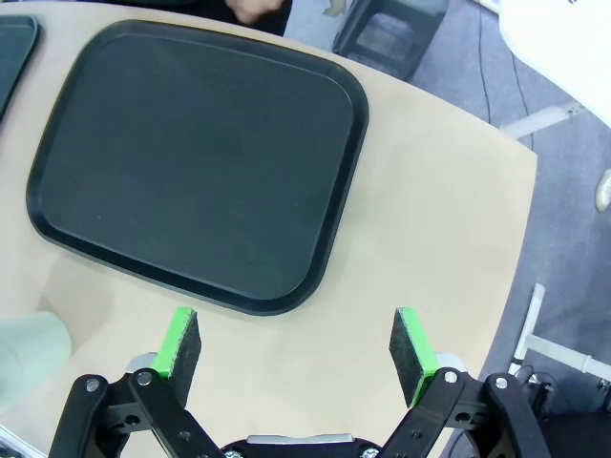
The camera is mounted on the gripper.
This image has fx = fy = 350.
(1) I need to know: is the spot at pixel <372, 213> over 70 centimetres from the camera?
Solution: no
(2) Checking: how far is the spot at pixel <372, 213> from the spot at pixel <539, 277>?
Solution: 130.8 centimetres
(3) How far does the spot at pixel <95, 98> lie from the point of view of this shot?
Solution: 31.4 centimetres
(4) How much larger is the depth of the spot at pixel <587, 377> than that of the spot at pixel <200, 385>?
Solution: 94.4 centimetres
